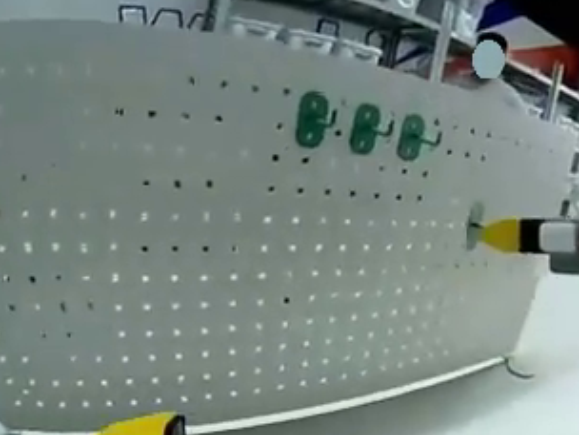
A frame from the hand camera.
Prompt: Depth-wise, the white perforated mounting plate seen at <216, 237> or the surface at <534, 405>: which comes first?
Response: white perforated mounting plate seen at <216, 237>

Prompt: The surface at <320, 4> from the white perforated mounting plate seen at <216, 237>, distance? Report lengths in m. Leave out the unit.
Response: 2.644

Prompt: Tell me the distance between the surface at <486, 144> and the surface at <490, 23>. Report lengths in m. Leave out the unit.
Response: 3.941

